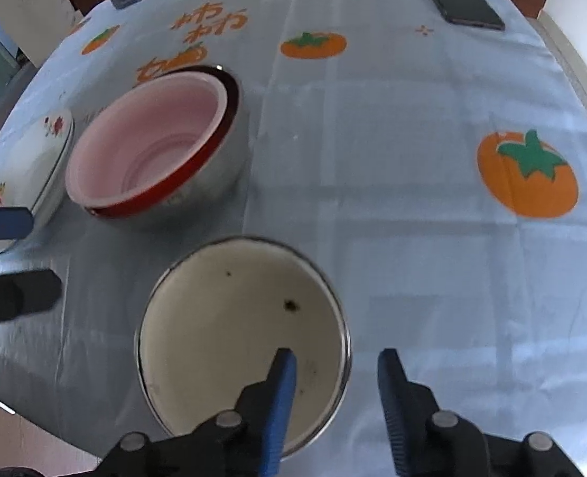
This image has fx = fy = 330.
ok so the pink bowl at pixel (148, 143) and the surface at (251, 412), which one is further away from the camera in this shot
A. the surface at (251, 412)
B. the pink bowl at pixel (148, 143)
B

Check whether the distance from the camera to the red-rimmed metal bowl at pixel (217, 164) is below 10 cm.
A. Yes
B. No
B

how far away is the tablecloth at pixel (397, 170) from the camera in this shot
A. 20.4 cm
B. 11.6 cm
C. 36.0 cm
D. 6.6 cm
A

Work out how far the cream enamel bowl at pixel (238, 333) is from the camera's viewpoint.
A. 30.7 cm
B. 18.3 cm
B

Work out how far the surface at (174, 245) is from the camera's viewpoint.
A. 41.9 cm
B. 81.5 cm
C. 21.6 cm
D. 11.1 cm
C

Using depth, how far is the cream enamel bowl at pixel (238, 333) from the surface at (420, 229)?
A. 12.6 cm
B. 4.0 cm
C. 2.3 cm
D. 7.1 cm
A

